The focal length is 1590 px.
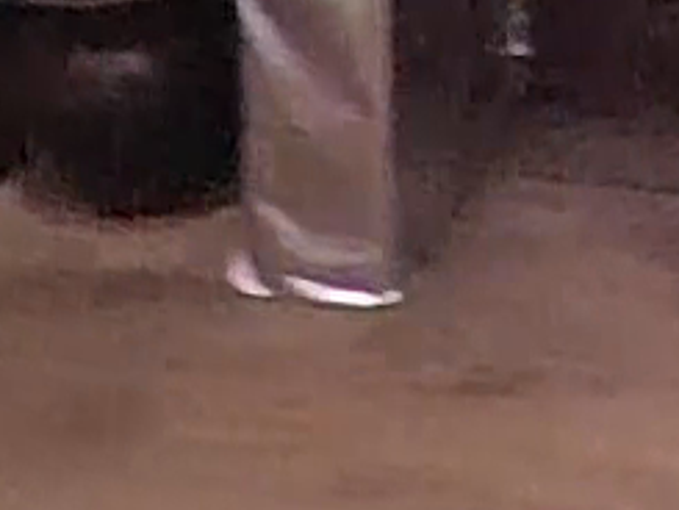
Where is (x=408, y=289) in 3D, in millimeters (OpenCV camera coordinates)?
(58, 29, 1337)

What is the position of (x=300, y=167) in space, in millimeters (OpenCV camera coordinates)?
(-30, -69, 1252)

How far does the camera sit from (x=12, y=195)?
1467 mm

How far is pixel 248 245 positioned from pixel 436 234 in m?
0.16

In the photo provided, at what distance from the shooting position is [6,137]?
160.3 centimetres

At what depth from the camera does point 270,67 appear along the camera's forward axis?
1.22 m

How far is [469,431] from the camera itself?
47.13 inches

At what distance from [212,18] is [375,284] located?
0.26 metres

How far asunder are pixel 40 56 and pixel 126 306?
0.797 ft

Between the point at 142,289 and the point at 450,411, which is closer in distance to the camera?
the point at 450,411

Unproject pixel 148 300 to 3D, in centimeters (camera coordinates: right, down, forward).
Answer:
(-16.9, 4.0, 141.6)

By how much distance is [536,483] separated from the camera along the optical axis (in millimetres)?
1152

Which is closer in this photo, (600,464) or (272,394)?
(600,464)

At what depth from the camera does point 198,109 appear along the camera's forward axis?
142.3cm

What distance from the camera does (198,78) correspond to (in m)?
1.37

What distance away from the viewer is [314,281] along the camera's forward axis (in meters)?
1.35

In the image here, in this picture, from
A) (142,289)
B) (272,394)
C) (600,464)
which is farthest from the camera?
(142,289)

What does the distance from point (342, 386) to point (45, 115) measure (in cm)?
42.7

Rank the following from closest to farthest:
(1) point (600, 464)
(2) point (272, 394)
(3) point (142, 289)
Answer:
(1) point (600, 464), (2) point (272, 394), (3) point (142, 289)

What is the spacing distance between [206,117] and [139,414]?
310 mm

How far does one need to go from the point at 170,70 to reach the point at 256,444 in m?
0.35

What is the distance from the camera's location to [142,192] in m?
1.57
